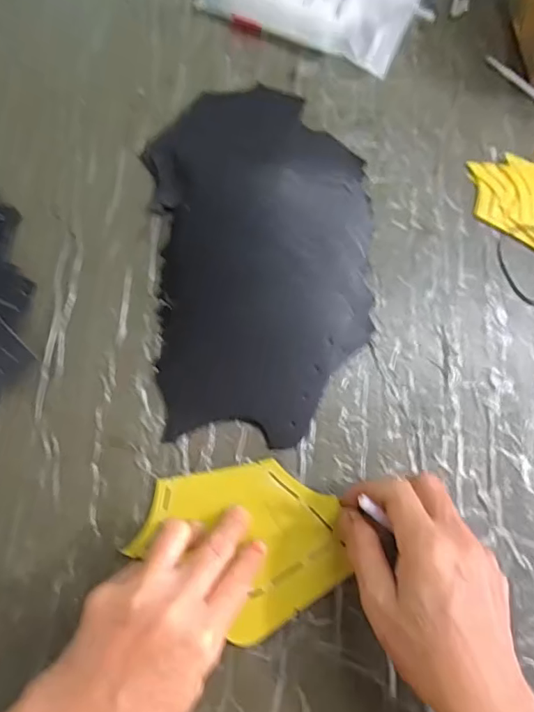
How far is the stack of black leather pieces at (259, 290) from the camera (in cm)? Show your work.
Edge pixels: (254, 86), (277, 450)
True size: about 27.1 cm
Size in pixels = sqrt((277 - 254)^2 + (450 - 86)^2) = 365 px
Focal length: about 510 px
Distance from the camera = focal length * true size / size in pixels = 510 * 27.1 / 365 = 37.9 cm
